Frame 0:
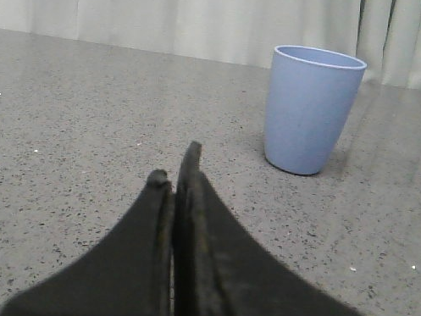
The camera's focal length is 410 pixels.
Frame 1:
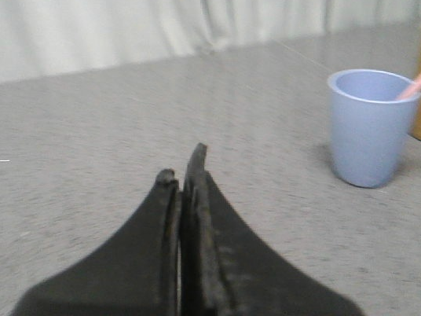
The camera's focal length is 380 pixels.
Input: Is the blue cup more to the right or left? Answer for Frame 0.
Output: right
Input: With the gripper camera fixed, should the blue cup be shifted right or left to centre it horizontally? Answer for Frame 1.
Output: left
